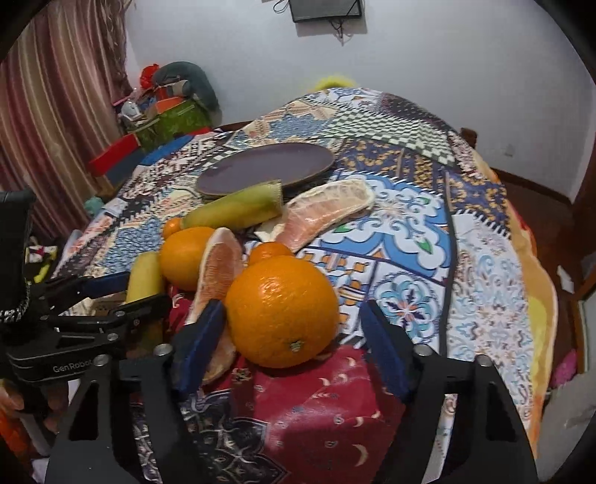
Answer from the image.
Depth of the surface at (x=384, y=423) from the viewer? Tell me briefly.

The estimated depth of the surface at (x=384, y=423) from the camera is 9 centimeters.

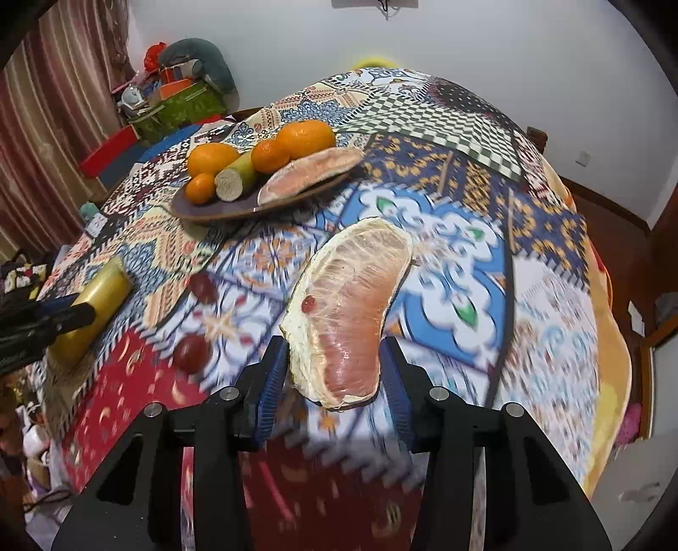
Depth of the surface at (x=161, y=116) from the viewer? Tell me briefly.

The estimated depth of the surface at (x=161, y=116) from the camera is 103 centimeters.

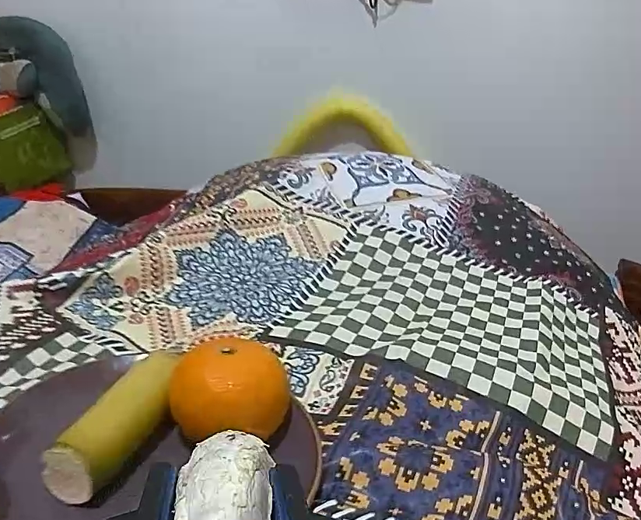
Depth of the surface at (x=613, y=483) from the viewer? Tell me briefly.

The estimated depth of the surface at (x=613, y=483) from the camera is 25 centimeters.

